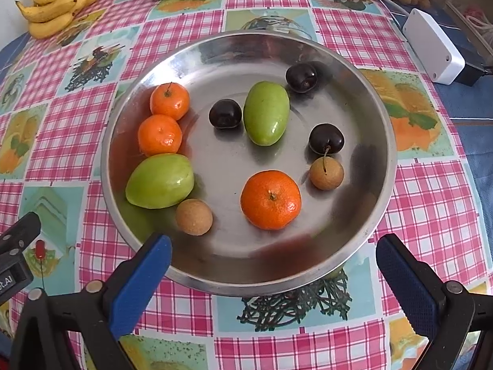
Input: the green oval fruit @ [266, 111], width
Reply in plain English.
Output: 0.035 meters or so.
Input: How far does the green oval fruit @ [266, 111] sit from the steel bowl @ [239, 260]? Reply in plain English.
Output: Best guess: 0.109 meters.
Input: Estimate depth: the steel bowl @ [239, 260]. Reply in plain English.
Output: Around 0.161 meters.
